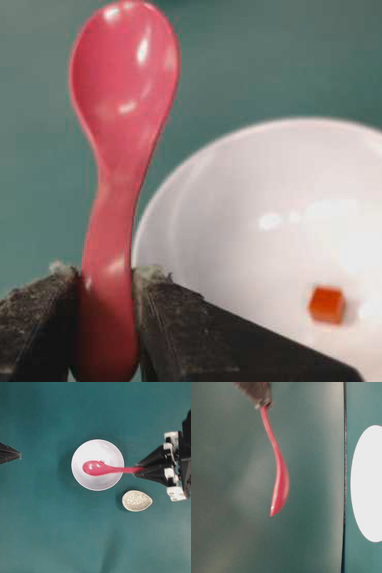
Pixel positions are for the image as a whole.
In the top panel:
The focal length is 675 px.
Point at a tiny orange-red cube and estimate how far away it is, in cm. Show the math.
Position in the image: (325, 303)
Endpoints: (324, 323), (330, 287)
Size in pixels = √((330 - 324)² + (323 - 287)²) = 36 px
Actual size ≈ 1.9 cm
Distance = focal length × actual size / size in pixels = 675 × 1.9 / 36 = 35.6 cm
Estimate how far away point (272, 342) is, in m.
0.10
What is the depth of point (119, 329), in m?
0.16
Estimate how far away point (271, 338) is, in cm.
10.0
